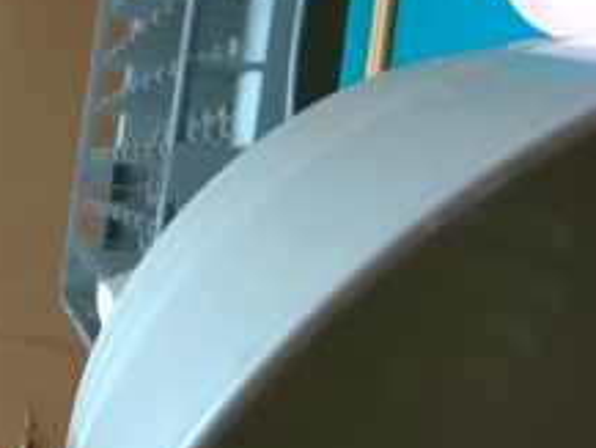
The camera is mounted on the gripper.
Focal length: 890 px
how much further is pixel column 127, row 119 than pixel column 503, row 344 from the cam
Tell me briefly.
Looks like 85.8 cm.
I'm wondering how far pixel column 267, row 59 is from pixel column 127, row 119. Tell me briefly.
About 48.6 cm.
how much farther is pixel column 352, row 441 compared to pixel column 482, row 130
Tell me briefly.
6.0 cm farther.
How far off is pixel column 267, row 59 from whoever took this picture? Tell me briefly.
Its depth is about 53.5 cm.
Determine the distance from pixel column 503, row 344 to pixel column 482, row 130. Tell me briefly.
approx 7.1 cm
